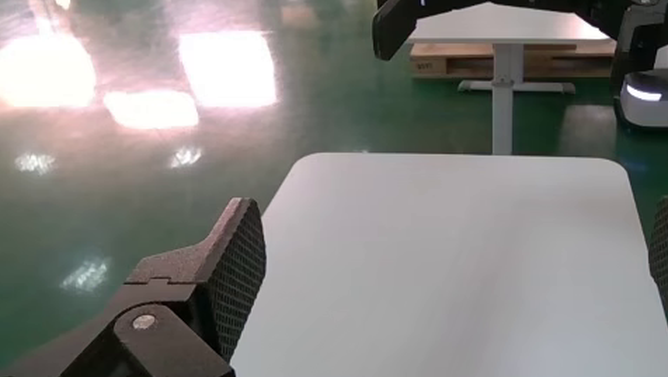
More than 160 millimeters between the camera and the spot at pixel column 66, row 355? No
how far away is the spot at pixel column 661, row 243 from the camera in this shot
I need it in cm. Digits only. 14.1
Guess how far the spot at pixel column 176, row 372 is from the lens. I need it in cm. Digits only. 9.7
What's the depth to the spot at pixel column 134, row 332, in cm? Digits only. 10.7
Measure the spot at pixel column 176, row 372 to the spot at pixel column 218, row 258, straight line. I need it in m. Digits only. 0.037
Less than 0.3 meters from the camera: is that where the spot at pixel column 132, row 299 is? Yes
